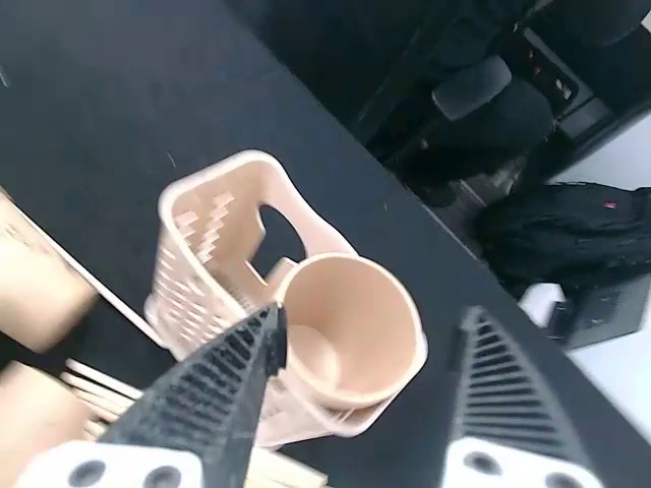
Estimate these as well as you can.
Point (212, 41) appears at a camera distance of 49 cm.
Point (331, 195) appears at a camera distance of 46 cm.
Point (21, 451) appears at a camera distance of 24 cm.
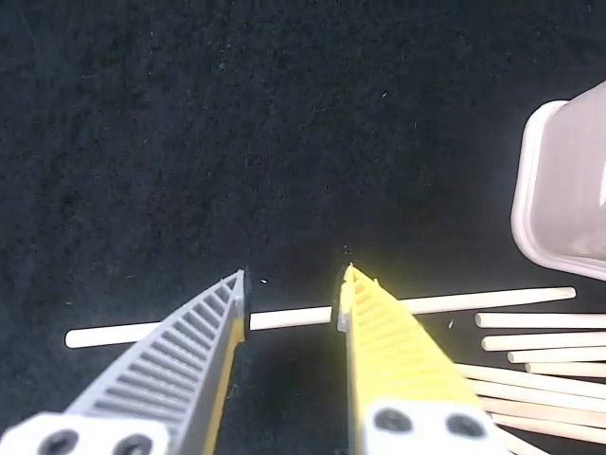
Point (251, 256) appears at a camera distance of 17 cm.
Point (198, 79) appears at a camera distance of 18 cm.
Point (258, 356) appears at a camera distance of 16 cm.
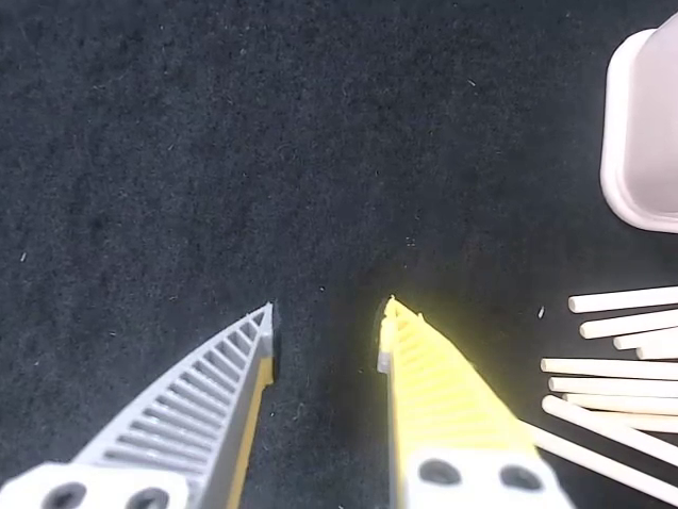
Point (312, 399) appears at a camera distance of 16 cm.
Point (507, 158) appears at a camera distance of 17 cm.
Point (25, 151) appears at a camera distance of 17 cm.
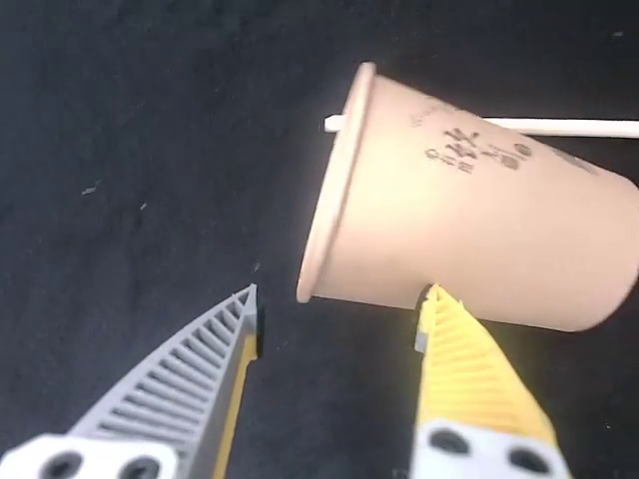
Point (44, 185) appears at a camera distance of 20 cm.
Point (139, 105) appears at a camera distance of 19 cm.
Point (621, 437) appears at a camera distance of 18 cm.
